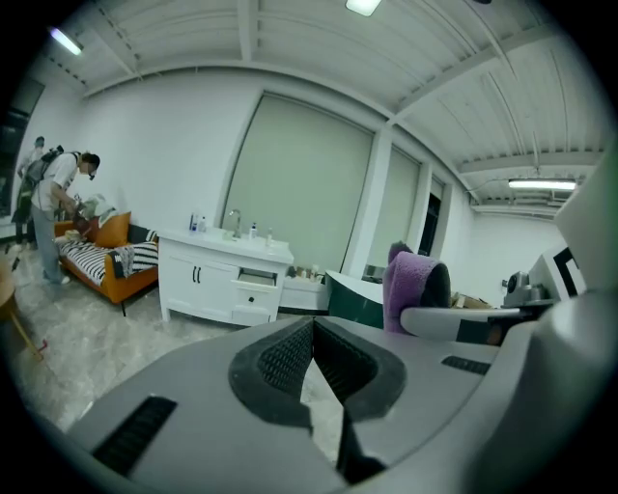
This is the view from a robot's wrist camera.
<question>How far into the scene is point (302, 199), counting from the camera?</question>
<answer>1.60 m</answer>
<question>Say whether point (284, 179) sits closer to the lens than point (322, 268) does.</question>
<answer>Yes</answer>
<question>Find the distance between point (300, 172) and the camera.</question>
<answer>1.54 m</answer>
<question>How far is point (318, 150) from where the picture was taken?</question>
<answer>1.54 m</answer>
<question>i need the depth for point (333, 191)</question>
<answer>1.68 m</answer>
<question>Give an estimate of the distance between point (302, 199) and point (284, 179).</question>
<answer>0.30 m</answer>
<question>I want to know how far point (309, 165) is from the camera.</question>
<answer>1.55 m</answer>
